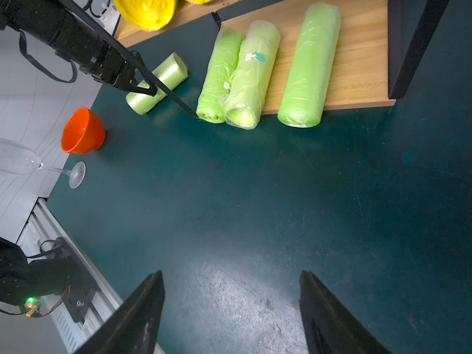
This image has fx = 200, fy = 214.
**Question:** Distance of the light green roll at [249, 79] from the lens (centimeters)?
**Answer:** Approx. 26.9 cm.

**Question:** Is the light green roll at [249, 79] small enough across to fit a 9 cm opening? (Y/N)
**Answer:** Y.

